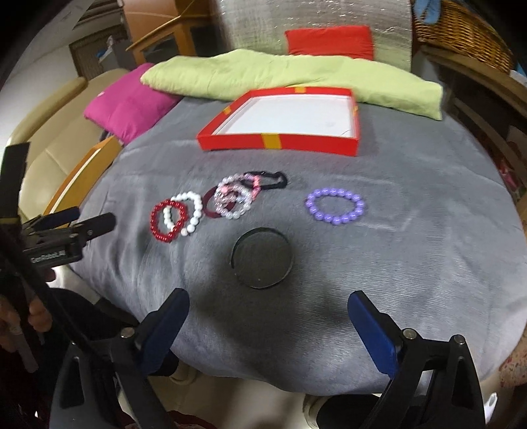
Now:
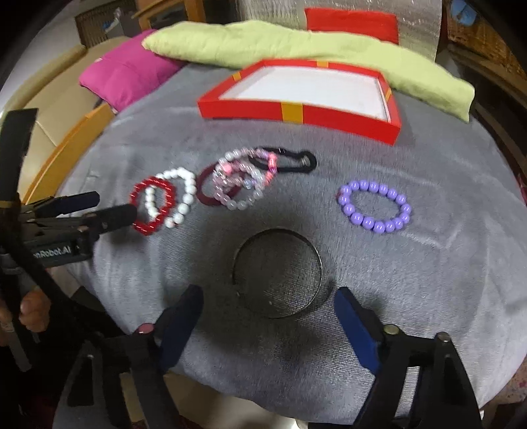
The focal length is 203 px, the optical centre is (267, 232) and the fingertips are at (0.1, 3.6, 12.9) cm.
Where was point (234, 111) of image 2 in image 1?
[226, 143]
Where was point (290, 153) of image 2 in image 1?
[270, 174]
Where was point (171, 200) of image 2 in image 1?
[184, 216]
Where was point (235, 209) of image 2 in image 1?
[231, 218]
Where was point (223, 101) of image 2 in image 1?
[217, 136]
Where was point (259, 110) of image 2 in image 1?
[246, 141]
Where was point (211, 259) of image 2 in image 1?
[216, 255]
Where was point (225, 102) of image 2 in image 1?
[219, 136]
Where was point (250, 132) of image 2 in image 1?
[240, 160]
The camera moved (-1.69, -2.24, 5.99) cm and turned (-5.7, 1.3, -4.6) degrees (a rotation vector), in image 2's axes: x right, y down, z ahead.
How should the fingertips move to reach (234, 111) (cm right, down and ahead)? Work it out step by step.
Match in image 1: (226, 143)
Lens distortion: too large to triangulate
Estimated depth ≈ 22.7 cm
Right of the camera ≈ -4.3 cm
Down from the camera ≈ -15.8 cm
From the fingertips = (right, down, depth) - fingertips = (-4.3, -15.8, 22.7) - (0.1, 3.6, 12.9) = (-4.4, -19.4, 9.8) cm
Between the fingers? no
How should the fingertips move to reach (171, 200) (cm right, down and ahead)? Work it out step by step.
Match in image 1: (184, 216)
Lens distortion: small
Without the rotation = (184, 216) rotated by (5.7, -1.3, 4.6) degrees = (180, 188)
Shift in y = 188 - 200 = -12 px
Pixels from centre = 188 - 232 = -44 px
Depth = (focal length × move down - pixels from centre × move ahead) / shift = (203 × (-2.24) - (-44) × 5.99) / (-12) = (-454.72 - (-263.56)) / (-12) = -191.16 / (-12) = 15.9 cm
Right of the camera ≈ -8.3 cm
Down from the camera ≈ -2.7 cm
From the fingertips = (right, down, depth) - fingertips = (-8.3, -2.7, 15.9) - (0.1, 3.6, 12.9) = (-8.4, -6.3, 3.0) cm
Between the fingers? no
